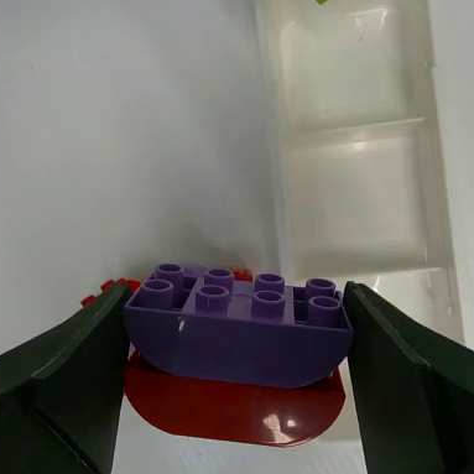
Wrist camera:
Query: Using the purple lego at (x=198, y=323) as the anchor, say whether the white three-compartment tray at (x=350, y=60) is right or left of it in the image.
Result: right
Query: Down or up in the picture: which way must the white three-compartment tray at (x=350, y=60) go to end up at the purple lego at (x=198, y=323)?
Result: down
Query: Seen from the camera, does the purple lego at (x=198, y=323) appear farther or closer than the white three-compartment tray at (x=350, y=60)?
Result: closer
